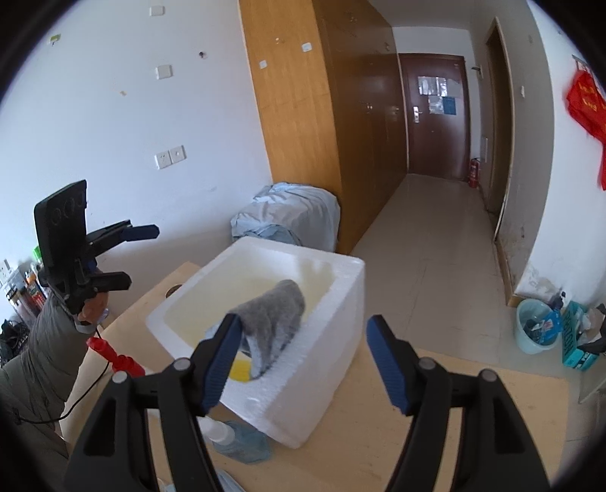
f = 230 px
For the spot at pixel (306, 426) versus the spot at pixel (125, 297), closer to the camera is the spot at pixel (306, 426).
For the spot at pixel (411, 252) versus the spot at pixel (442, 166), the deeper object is the spot at pixel (442, 166).
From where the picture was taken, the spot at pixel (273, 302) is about 15.3 cm away.
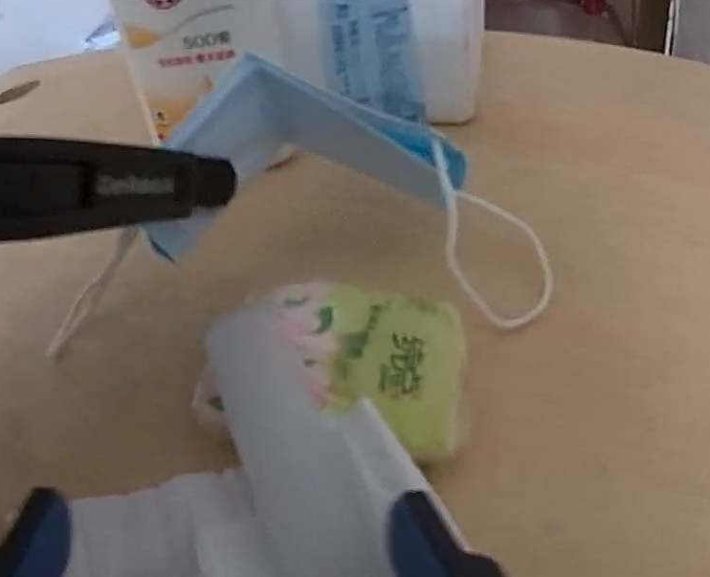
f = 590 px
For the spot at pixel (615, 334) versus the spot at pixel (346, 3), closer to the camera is the spot at pixel (615, 334).
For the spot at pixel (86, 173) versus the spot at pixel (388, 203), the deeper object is the spot at pixel (388, 203).
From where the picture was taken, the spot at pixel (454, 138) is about 30.2 cm away.
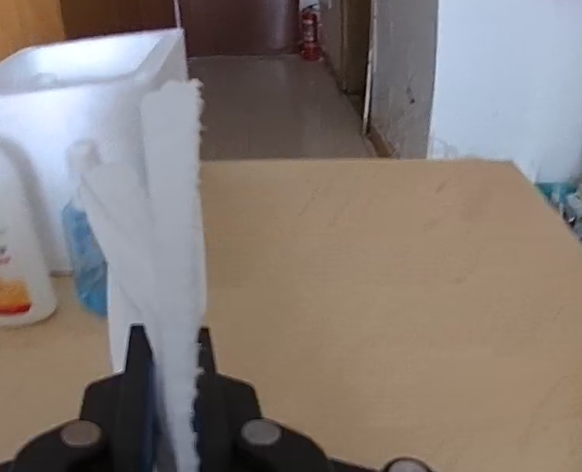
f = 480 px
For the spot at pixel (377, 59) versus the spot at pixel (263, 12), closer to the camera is the spot at pixel (377, 59).
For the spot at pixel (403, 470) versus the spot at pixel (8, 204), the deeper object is the spot at pixel (8, 204).
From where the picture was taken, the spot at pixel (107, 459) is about 7.3 cm away.
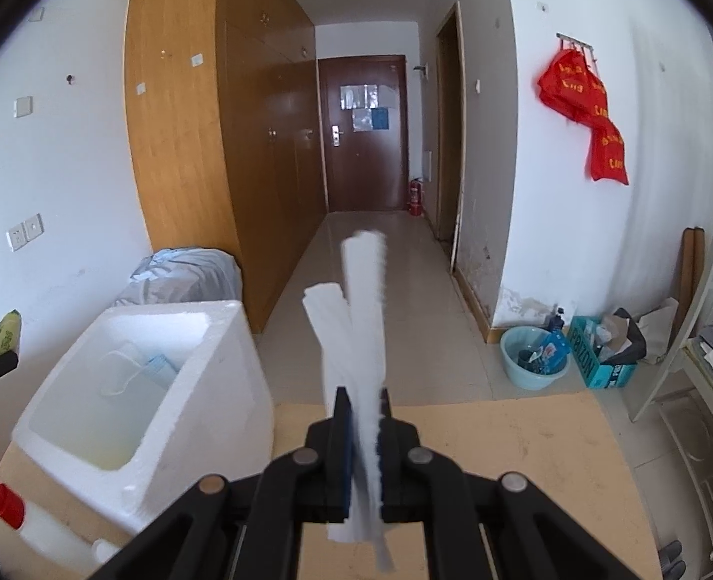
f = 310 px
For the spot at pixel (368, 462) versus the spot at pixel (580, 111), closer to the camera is the spot at pixel (368, 462).
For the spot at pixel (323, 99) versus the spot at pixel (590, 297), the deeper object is the spot at pixel (323, 99).
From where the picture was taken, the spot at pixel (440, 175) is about 252.8 cm away.
